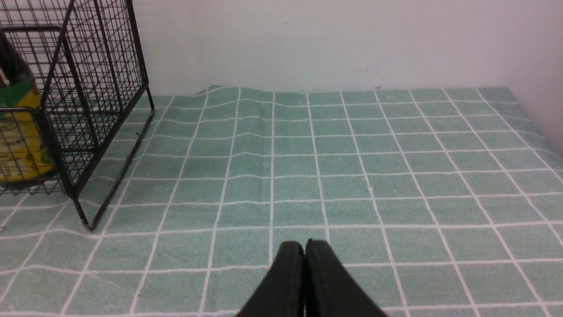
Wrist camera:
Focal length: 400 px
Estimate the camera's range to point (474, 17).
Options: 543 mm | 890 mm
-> 543 mm
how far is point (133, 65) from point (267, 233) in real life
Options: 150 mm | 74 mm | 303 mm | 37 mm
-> 303 mm
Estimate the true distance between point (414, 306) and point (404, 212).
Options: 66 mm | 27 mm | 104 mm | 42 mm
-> 104 mm
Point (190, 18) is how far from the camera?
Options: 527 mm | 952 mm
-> 527 mm
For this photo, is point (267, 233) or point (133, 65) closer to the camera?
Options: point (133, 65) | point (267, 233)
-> point (267, 233)
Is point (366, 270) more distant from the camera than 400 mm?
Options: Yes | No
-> No
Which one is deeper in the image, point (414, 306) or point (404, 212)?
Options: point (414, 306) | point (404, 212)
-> point (404, 212)
